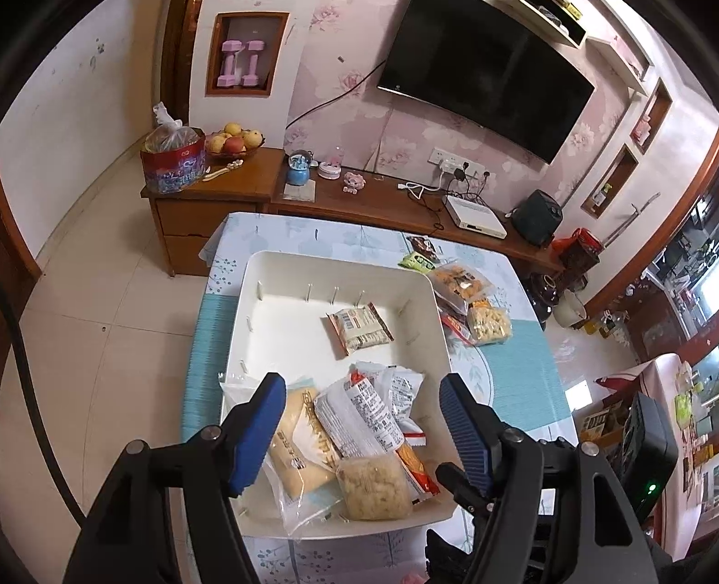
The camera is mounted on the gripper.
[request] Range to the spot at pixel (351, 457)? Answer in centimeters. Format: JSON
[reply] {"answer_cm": 25.0}
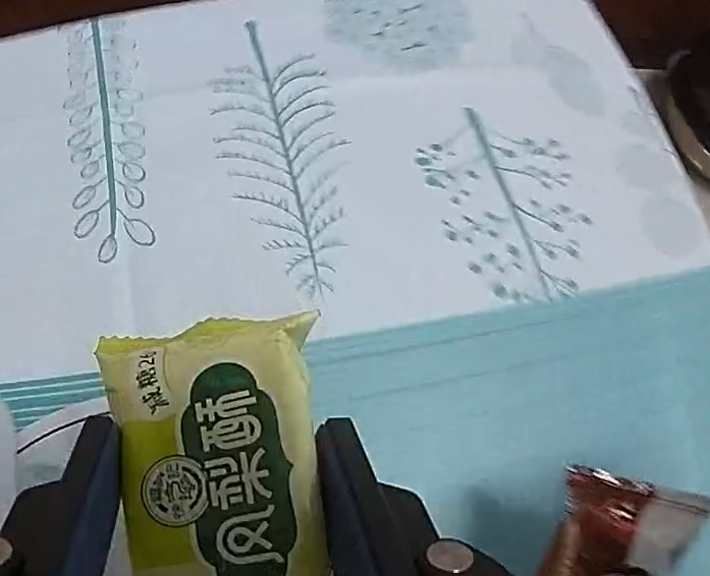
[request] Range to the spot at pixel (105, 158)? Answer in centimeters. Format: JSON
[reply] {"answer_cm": 27.9}
